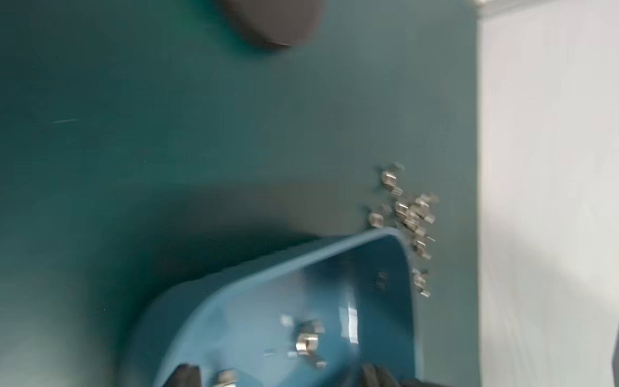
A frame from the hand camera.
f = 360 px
Along the optical axis, point (219, 57) is offset behind point (27, 11) by 3 in.
As the crow flies, point (27, 11) to point (219, 57) is 4 in.
Between point (496, 380) and point (119, 155), the distance is 30 in.
The camera sees point (442, 254) at a depth of 21 in.
The z-distance from the camera to point (389, 247) is 12 in.
Point (542, 287) appears at a camera distance of 26 in.
